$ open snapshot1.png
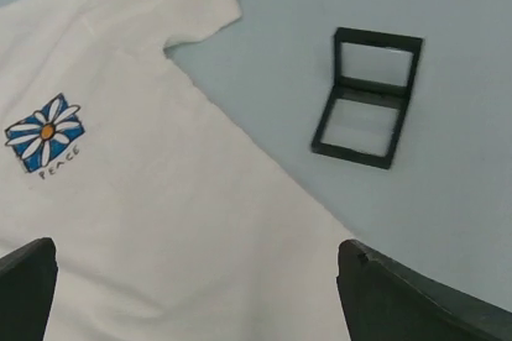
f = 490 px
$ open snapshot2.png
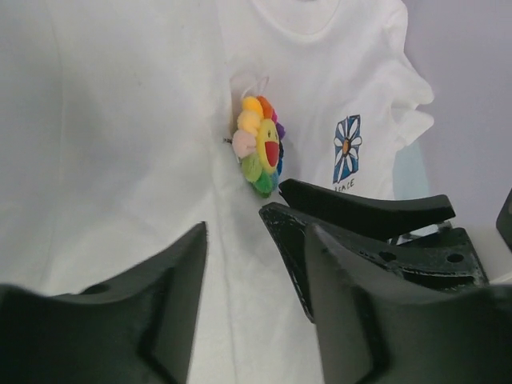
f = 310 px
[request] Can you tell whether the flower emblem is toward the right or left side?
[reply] Right.
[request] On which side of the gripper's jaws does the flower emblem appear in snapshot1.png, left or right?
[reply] Left.
